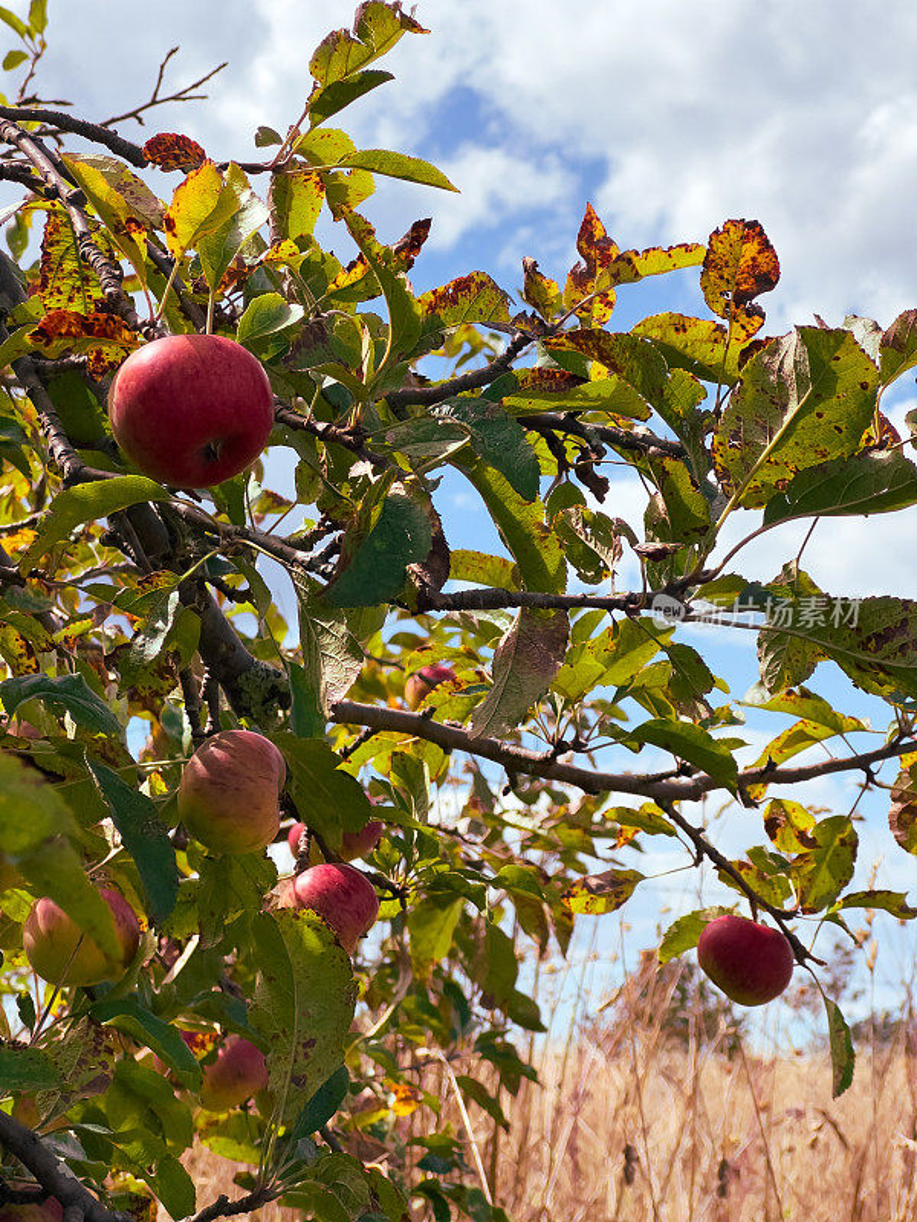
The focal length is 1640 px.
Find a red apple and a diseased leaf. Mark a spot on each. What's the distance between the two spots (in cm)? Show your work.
Red apple: at (191, 410), depth ≈ 66.9 cm
Diseased leaf: at (793, 413), depth ≈ 72.3 cm
Gap in the image plane ≈ 25.7 cm
Depth gap = 72.3 − 66.9 = 5.4 cm
Distance = √(gap in the image plane² + depth gap²) = √(25.7² + 5.4²) = 26.3 cm
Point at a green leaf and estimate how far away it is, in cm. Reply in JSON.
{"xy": [300, 1004], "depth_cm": 74.5}
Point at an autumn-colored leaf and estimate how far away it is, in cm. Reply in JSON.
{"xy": [738, 275], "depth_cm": 76.7}
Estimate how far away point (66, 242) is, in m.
0.816
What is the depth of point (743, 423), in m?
0.739
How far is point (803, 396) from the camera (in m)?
0.723
